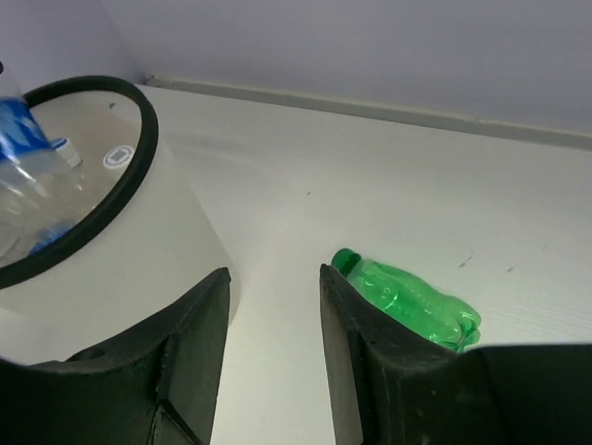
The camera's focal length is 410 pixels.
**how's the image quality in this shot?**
a bit soft and low-res

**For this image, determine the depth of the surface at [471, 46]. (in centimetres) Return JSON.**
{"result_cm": 48.1}

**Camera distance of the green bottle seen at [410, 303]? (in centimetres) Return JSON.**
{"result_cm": 36.8}

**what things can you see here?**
a green plastic bottle, a white bin with a black rim holding clear plastic with a blue label, and two black gripper fingers on a white surface.

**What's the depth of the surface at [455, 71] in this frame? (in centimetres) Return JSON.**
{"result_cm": 51.4}

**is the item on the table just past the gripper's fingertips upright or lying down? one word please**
lying

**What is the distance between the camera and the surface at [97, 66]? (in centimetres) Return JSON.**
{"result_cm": 71.6}

